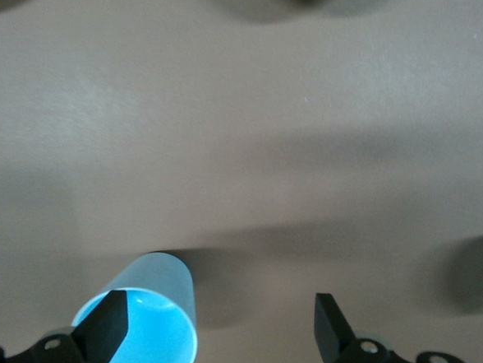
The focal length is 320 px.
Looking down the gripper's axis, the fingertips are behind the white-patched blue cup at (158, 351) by 6.5 cm.
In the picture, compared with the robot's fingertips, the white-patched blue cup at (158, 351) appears lower.
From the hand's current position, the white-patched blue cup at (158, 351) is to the left.
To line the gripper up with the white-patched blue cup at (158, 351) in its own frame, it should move 5.2 cm left and 6.3 cm down.
